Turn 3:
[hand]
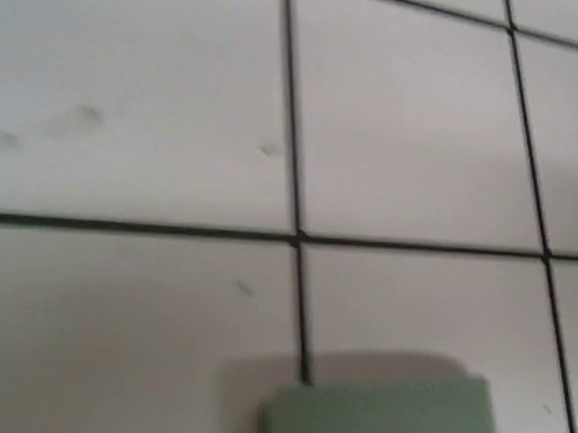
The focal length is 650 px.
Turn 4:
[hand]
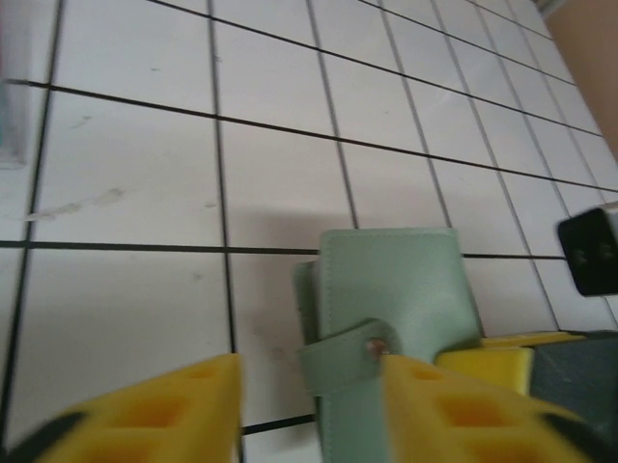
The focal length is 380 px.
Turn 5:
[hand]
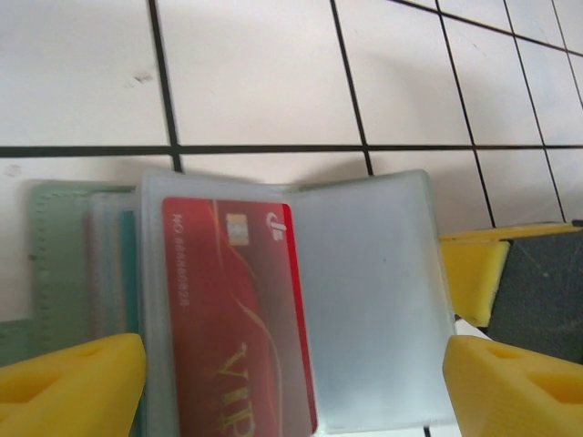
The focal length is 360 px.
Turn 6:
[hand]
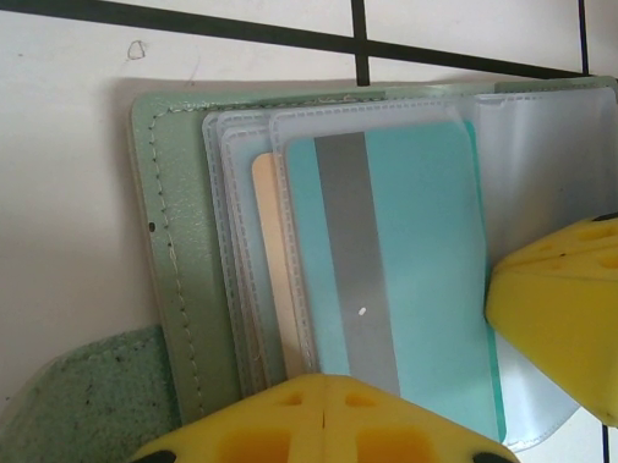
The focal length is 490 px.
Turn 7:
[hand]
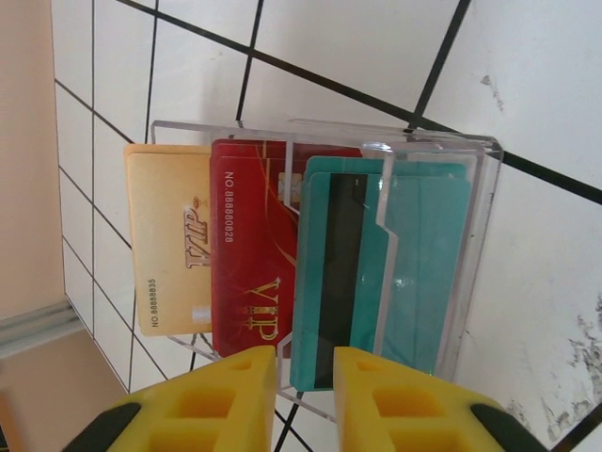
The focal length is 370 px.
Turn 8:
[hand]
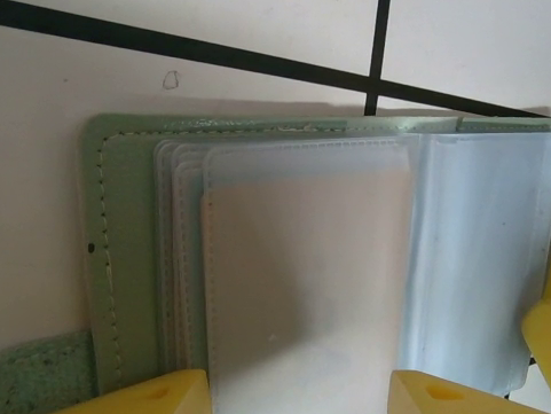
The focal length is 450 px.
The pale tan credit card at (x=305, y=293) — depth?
~10.1 cm
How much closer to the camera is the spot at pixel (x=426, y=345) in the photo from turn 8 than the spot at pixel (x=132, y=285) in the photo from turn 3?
5.1 cm
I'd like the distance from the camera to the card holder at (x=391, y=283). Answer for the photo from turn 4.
~16.6 cm
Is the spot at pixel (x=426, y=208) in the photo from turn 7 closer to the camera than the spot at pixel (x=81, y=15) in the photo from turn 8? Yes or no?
no
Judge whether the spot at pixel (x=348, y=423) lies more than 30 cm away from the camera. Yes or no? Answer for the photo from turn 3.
no
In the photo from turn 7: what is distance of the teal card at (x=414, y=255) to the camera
~12.4 cm
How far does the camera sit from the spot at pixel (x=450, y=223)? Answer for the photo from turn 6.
~11.5 cm
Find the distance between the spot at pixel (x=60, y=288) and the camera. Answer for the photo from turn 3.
~17.7 cm
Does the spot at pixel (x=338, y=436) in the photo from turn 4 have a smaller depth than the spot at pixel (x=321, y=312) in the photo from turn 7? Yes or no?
no
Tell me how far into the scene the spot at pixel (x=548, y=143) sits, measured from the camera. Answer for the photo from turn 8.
~14.6 cm
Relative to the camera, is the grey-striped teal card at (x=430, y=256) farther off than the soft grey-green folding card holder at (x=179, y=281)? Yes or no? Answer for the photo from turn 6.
yes
